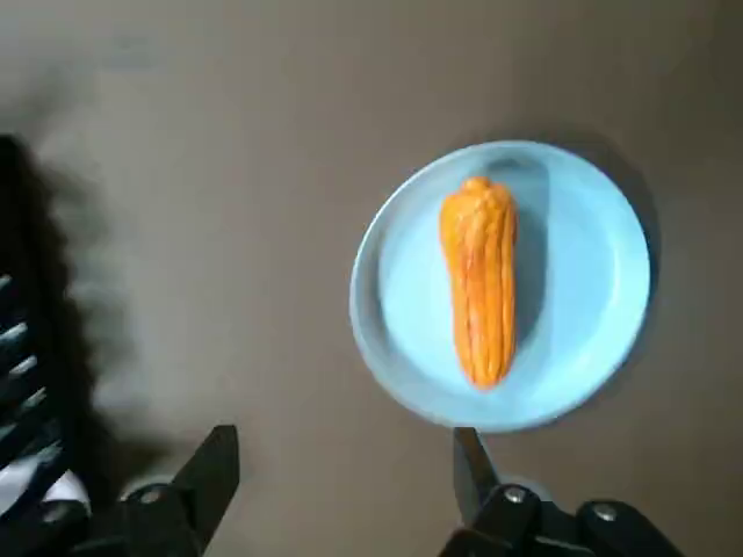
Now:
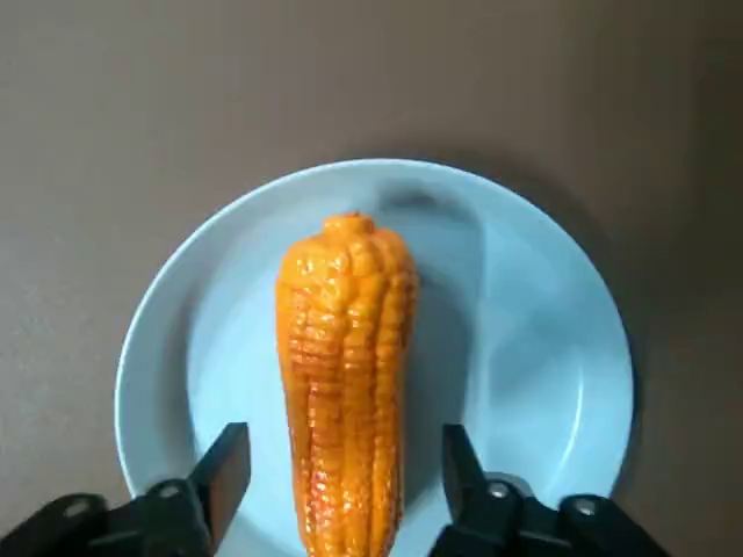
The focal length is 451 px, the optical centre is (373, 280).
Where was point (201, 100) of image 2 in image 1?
[377, 121]
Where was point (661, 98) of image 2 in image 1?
[655, 78]
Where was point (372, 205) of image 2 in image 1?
[482, 171]
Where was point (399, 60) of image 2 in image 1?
[491, 81]
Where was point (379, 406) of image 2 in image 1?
[503, 280]
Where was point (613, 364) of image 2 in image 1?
[635, 248]
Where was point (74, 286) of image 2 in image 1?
[313, 238]
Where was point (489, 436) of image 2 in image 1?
[560, 301]
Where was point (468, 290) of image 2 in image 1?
[541, 213]
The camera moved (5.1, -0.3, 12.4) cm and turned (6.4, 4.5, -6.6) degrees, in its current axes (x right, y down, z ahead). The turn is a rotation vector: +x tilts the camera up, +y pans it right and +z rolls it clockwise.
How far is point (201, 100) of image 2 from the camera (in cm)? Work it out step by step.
In image 1: (377, 121)
Lens distortion: small
With the camera's turn undone = (377, 121) rotated by (-6.4, -4.5, 6.6) degrees = (357, 175)
Shift in x = 357 - 201 = 156 px
Pixels from centre = 357 - 373 = -16 px
Depth = (focal length * move right - pixels from centre * move ahead) / shift = (451 * 5.1 - (-16) * 12.4) / 156 = (2300.1 - (-198.4)) / 156 = 2498.5 / 156 = 16.0 cm
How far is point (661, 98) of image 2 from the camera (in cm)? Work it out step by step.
In image 1: (655, 78)
Lens distortion: small
With the camera's turn undone = (655, 78) rotated by (-6.4, -4.5, 6.6) degrees = (615, 172)
Shift in y = 172 - 98 = 74 px
Pixels from centre = 172 - 280 = -108 px
Depth = (focal length * move down - pixels from centre * move ahead) / shift = (451 * (-0.3) - (-108) * 12.4) / 74 = (-135.3 - (-1339.2)) / 74 = 1203.9 / 74 = 16.3 cm
